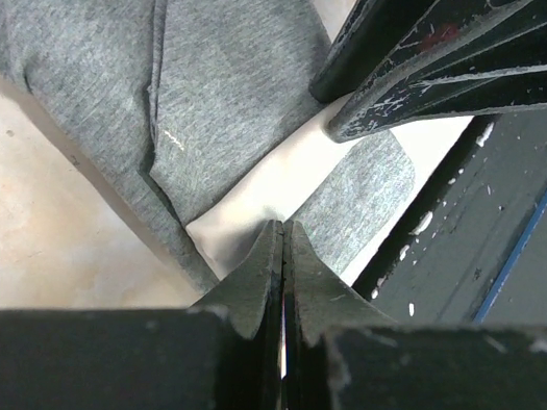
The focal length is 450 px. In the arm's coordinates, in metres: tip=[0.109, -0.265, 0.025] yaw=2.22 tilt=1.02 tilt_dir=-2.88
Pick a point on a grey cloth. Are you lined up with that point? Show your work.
Grey cloth: pixel (148, 24)
Going straight down, the gripper lands at: (261, 230)
Gap right in the picture ~ -0.044 m
Gap up in the picture ~ 0.063 m
Picture right, in the arm's axes = (cos(yaw), sin(yaw)) = (cos(2.22), sin(2.22)) = (-0.605, 0.797)
Picture up, in the arm's axes = (-sin(yaw), cos(yaw)) = (-0.797, -0.605)
Move = gap right * picture right + gap up * picture up = -0.044 * (-0.605, 0.797) + 0.063 * (-0.797, -0.605) = (-0.024, -0.073) m
Target = tip + move = (0.109, -0.265) + (-0.024, -0.073) = (0.085, -0.338) m
Length of the move = sqrt((-0.024)**2 + (-0.073)**2) = 0.077 m
Lined up (within 0.02 m)? 0.077 >= 0.02, so no
